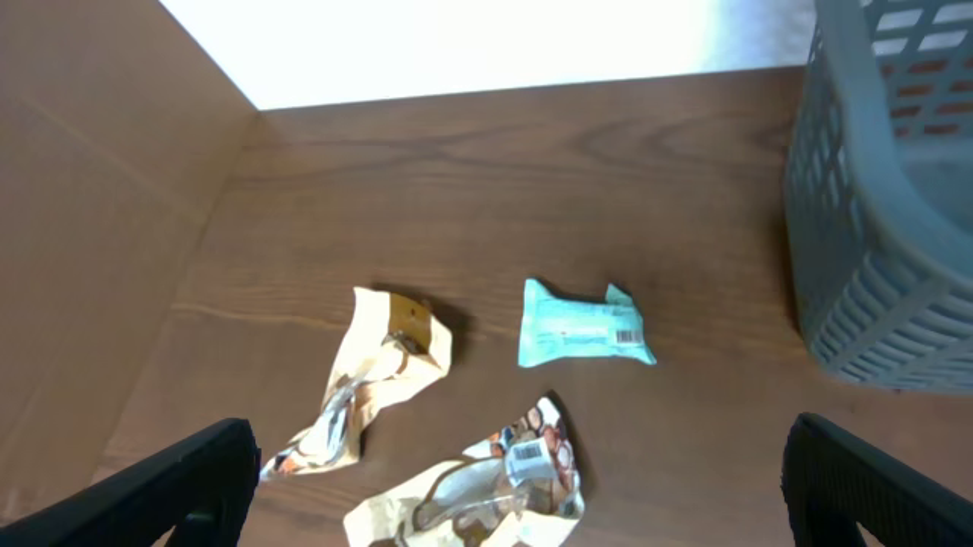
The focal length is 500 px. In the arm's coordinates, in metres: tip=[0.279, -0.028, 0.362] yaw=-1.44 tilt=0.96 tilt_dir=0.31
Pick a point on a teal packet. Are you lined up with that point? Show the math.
Teal packet: at (569, 328)
Where the gripper would land, going straight down: (595, 512)
Offset right in the picture ≈ -0.007 m
Offset up in the picture ≈ 0.151 m
Picture right, in the arm's axes = (cos(yaw), sin(yaw)) = (cos(-1.44), sin(-1.44)) = (0.130, -0.991)
Picture up, in the arm's axes = (-sin(yaw), cos(yaw)) = (0.991, 0.130)
Move = offset right × picture right + offset up × picture up = -0.007 × (0.130, -0.991) + 0.151 × (0.991, 0.130) = (0.149, 0.027) m
Target = tip + move = (0.279, -0.028) + (0.149, 0.027) = (0.428, -0.001) m
Distance to move = √(0.149² + 0.027²) = 0.151 m
Lined up (within 0.02 m)? 0.151 ≥ 0.02, so no
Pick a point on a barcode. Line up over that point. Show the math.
Barcode: at (627, 336)
Where the gripper would land, going straight down: (595, 512)
Offset right in the picture ≈ 0.043 m
Offset up in the picture ≈ 0.141 m
Picture right, in the arm's axes = (cos(yaw), sin(yaw)) = (cos(-1.44), sin(-1.44)) = (0.130, -0.991)
Picture up, in the arm's axes = (-sin(yaw), cos(yaw)) = (0.991, 0.130)
Move = offset right × picture right + offset up × picture up = 0.043 × (0.130, -0.991) + 0.141 × (0.991, 0.130) = (0.145, -0.024) m
Target = tip + move = (0.279, -0.028) + (0.145, -0.024) = (0.424, -0.052) m
Distance to move = √(0.145² + (-0.024)²) = 0.147 m
Lined up already (within 0.02 m)? 0.147 ≥ 0.02, so no
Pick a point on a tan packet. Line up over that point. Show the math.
Tan packet: at (397, 344)
Where the gripper would land, going straight down: (595, 512)
Offset right in the picture ≈ -0.174 m
Offset up in the picture ≈ 0.149 m
Picture right, in the arm's axes = (cos(yaw), sin(yaw)) = (cos(-1.44), sin(-1.44)) = (0.130, -0.991)
Picture up, in the arm's axes = (-sin(yaw), cos(yaw)) = (0.991, 0.130)
Move = offset right × picture right + offset up × picture up = -0.174 × (0.130, -0.991) + 0.149 × (0.991, 0.130) = (0.125, 0.192) m
Target = tip + move = (0.279, -0.028) + (0.125, 0.192) = (0.404, 0.164) m
Distance to move = √(0.125² + 0.192²) = 0.229 m
Lined up already (within 0.02 m)? 0.229 ≥ 0.02, so no
